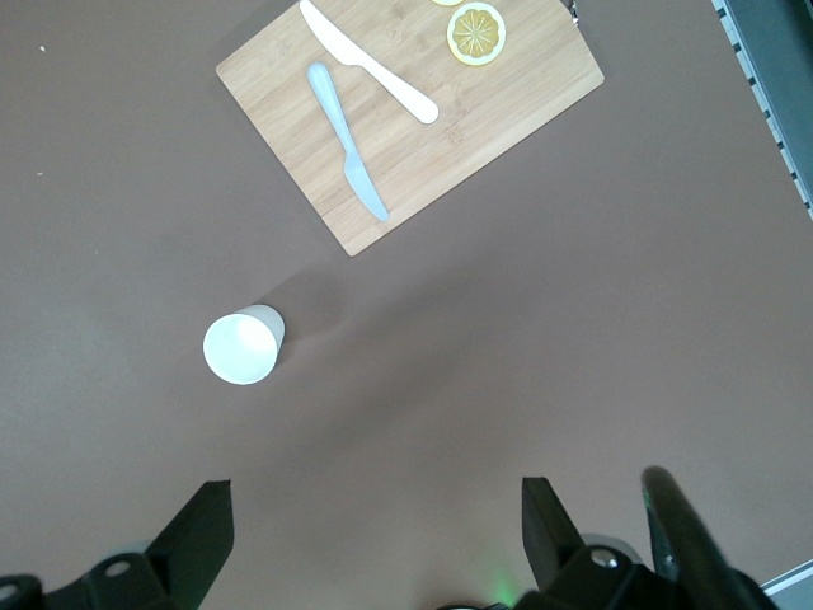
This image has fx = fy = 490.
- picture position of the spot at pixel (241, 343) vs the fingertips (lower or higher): higher
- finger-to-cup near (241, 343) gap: 0.386 m
